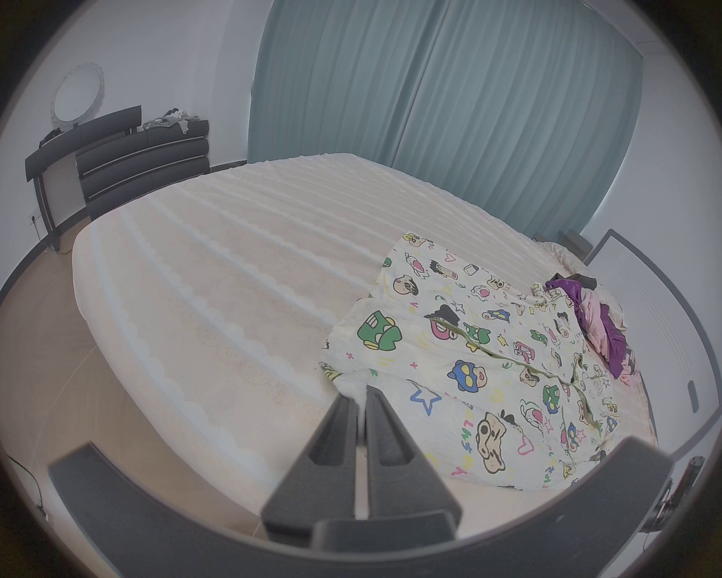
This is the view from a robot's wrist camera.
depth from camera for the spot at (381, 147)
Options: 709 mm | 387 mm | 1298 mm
1298 mm
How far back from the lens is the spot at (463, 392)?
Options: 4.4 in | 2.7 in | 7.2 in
7.2 in
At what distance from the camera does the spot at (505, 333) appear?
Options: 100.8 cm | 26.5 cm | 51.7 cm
26.5 cm
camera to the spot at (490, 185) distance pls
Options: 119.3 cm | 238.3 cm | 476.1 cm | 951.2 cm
119.3 cm
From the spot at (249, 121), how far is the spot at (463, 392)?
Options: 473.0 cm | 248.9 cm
248.9 cm
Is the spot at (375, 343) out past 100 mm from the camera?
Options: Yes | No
Yes
